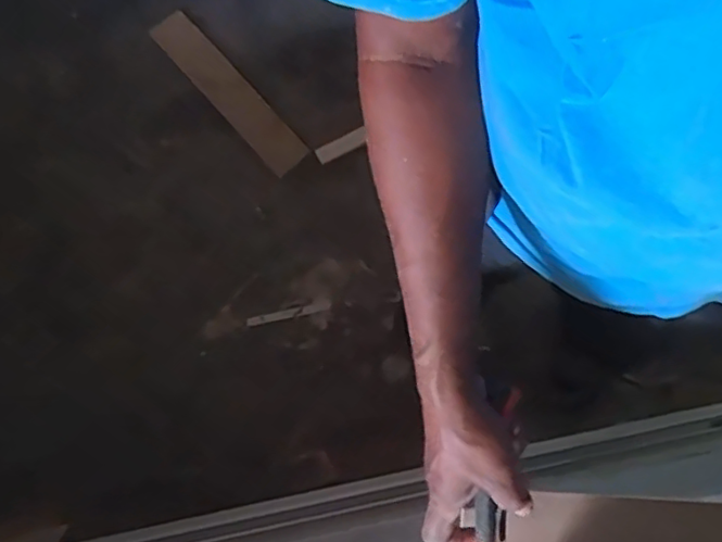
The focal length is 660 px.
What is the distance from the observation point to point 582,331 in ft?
4.312

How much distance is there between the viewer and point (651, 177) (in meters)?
0.323

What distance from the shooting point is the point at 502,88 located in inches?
15.36

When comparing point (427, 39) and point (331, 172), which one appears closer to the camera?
point (427, 39)

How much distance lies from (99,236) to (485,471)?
1158 millimetres

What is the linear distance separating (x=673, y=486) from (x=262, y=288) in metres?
0.886

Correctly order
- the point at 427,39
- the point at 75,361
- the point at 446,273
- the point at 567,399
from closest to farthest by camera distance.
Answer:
the point at 427,39 → the point at 446,273 → the point at 567,399 → the point at 75,361

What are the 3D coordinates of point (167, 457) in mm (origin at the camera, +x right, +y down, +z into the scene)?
(-386, 375, 1351)

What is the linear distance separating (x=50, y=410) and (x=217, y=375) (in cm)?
44.7

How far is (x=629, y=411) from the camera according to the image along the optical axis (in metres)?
1.298

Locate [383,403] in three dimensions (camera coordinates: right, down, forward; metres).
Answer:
(0.049, 0.275, 1.369)

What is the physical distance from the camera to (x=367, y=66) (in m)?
0.412

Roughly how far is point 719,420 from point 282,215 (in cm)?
96.1

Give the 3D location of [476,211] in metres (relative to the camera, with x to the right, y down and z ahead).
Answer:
(0.080, -0.042, 0.456)

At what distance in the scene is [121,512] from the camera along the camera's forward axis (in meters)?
1.318

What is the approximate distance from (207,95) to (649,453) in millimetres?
1221

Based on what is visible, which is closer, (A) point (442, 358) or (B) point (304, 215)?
(A) point (442, 358)

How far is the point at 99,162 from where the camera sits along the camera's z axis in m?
1.399

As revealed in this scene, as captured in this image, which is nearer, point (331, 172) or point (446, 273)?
point (446, 273)

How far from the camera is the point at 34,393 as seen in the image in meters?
1.549

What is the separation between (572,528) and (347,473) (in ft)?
2.726

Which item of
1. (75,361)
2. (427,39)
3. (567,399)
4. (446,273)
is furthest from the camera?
(75,361)

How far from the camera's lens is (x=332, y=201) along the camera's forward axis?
1.398m
